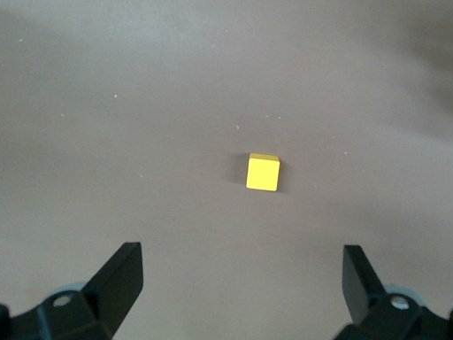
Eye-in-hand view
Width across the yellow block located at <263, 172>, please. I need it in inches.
2.0 in

